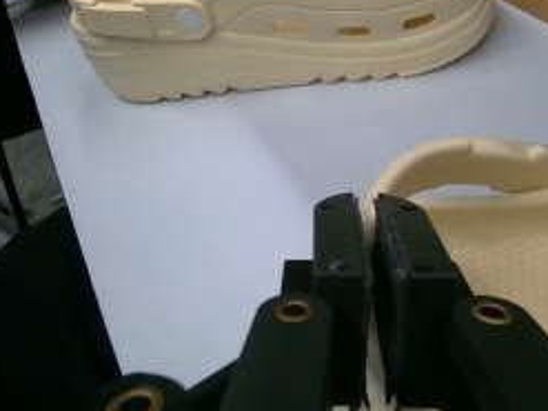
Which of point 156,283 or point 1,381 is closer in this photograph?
point 156,283

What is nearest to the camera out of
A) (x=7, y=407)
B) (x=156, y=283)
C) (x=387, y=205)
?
(x=387, y=205)

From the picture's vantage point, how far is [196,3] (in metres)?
0.264

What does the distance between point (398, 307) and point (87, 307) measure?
12.88 inches

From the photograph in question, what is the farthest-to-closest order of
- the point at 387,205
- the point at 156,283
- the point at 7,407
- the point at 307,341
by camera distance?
the point at 7,407, the point at 156,283, the point at 387,205, the point at 307,341

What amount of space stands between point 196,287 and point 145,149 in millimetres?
109

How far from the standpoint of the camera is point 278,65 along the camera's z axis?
291 mm

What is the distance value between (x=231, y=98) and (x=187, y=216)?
0.300 feet

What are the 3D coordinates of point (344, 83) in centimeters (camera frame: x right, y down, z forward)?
(4.4, -7.5, 29.2)

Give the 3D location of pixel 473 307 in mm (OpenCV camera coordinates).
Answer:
(29, 15, 68)

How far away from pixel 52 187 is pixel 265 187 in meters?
1.169

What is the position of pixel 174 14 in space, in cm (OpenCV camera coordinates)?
(-5.5, -10.6, 27.0)

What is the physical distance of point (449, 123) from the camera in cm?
25.1

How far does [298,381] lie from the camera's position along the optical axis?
0.057 meters

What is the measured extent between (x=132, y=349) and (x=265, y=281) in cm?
6.6

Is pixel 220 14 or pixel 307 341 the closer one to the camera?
pixel 307 341

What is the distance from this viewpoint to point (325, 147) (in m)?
0.265

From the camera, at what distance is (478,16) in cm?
25.8

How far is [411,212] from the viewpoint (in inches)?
3.73

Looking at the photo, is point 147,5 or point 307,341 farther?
point 147,5

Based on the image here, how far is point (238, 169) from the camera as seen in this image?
10.72 inches

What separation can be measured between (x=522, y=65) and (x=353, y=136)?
107 mm

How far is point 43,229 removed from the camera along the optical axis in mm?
406
